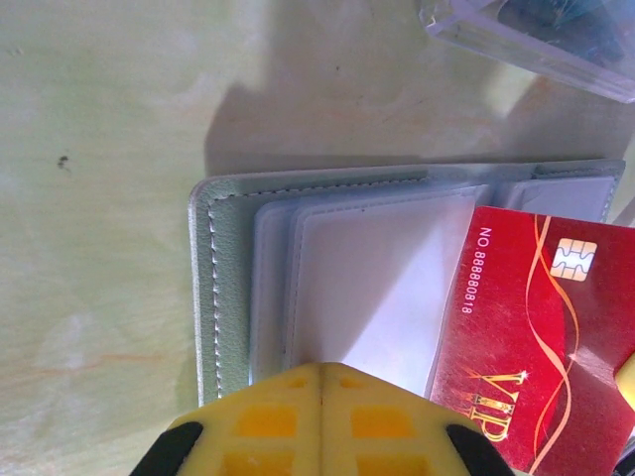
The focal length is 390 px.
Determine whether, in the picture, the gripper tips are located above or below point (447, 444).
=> above
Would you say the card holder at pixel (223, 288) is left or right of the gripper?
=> left
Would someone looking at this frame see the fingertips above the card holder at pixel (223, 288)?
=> no
